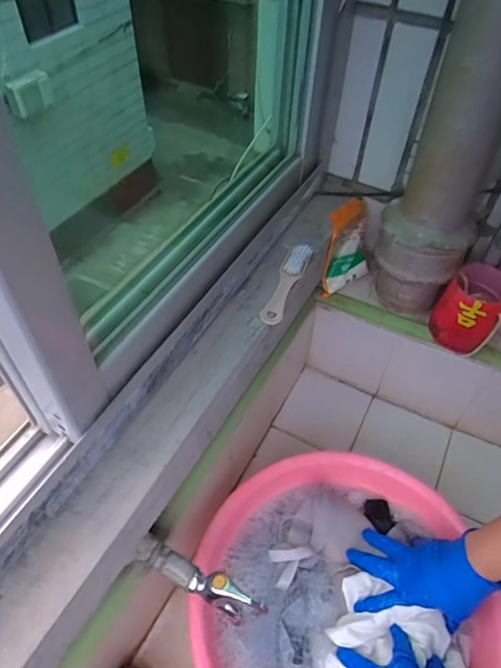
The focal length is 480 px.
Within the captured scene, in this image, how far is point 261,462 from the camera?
0.872 metres

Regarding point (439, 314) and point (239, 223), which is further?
point (439, 314)

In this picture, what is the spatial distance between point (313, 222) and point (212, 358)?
1.070ft

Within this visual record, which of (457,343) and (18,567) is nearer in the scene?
(18,567)

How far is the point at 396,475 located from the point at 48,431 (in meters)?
0.485

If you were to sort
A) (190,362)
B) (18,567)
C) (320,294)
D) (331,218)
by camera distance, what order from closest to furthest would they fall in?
(18,567) → (190,362) → (331,218) → (320,294)

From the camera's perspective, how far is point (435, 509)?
68.5 centimetres

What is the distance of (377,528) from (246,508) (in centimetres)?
18.9

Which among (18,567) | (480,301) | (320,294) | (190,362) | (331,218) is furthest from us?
(320,294)

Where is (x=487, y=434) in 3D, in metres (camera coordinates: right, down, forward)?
(0.439, 0.187, 0.894)

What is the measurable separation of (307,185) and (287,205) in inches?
3.33

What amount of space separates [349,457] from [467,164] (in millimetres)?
437

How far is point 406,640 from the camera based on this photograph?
0.568 metres

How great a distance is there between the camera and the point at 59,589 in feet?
1.457

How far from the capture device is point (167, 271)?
0.556 metres

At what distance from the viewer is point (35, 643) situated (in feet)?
1.364

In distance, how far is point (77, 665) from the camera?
505 mm

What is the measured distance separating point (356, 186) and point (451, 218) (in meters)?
0.217

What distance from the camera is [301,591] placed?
24.98 inches

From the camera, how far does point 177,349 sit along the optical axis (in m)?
0.580

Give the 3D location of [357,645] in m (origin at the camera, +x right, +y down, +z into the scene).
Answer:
(0.130, 0.380, 0.587)

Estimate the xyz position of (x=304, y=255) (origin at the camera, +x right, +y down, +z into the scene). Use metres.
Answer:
(0.081, -0.119, 0.731)

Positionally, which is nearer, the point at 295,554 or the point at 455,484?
the point at 295,554
